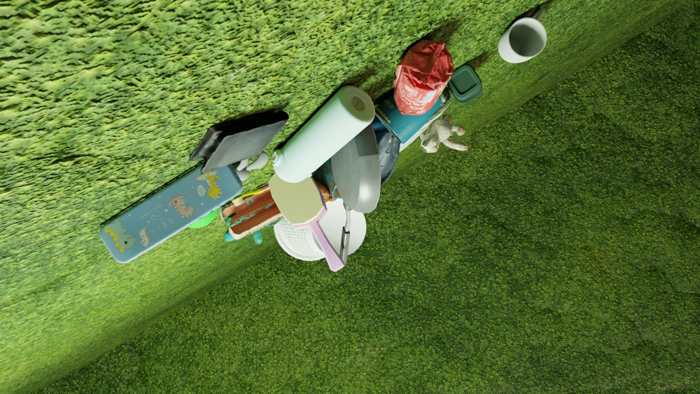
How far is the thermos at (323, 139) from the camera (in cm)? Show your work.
Opposite edges: (279, 178), (367, 93)
Real size across the line of sight: about 19.0 cm
Size in pixels = sqrt((367 - 279)^2 + (178 - 93)^2) = 122 px
Focal length: about 500 px
Distance from the camera = focal length * real size / size in pixels = 500 * 19.0 / 122 = 77.9 cm
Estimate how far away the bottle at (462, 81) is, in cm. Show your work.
Opposite edges: (455, 69), (474, 98)
Real size across the line of sight: about 7.5 cm
Size in pixels = sqrt((474 - 455)^2 + (98 - 69)^2) = 35 px
Distance from the camera = focal length * real size / size in pixels = 500 * 7.5 / 35 = 107.1 cm
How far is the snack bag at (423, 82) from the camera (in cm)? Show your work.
Opposite edges: (444, 42), (400, 111)
Real size across the line of sight: about 12.8 cm
Size in pixels = sqrt((444 - 400)^2 + (111 - 42)^2) = 82 px
Distance from the camera = focal length * real size / size in pixels = 500 * 12.8 / 82 = 78.0 cm
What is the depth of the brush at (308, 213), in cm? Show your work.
Opposite edges: (276, 174), (336, 271)
Real size across the line of sight: about 22.2 cm
Size in pixels = sqrt((336 - 276)^2 + (271 - 174)^2) = 114 px
Distance from the camera = focal length * real size / size in pixels = 500 * 22.2 / 114 = 97.4 cm
